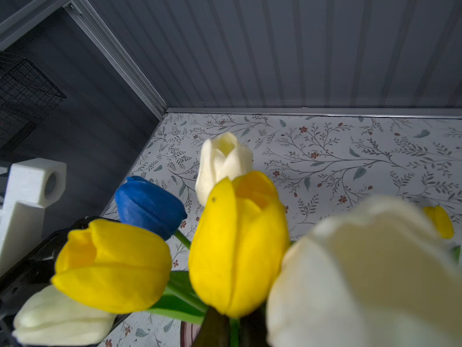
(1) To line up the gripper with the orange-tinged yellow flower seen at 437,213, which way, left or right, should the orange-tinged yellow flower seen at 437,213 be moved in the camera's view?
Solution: left
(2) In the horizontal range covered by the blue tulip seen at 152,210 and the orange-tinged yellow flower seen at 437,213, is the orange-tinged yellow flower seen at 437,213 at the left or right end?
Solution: right
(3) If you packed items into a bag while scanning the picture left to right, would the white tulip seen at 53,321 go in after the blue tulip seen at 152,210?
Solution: no
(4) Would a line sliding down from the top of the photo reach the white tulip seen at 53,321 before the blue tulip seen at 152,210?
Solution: no
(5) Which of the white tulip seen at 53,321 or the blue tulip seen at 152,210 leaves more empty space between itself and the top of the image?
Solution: the white tulip
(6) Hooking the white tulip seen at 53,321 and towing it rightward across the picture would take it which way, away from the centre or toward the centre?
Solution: toward the centre
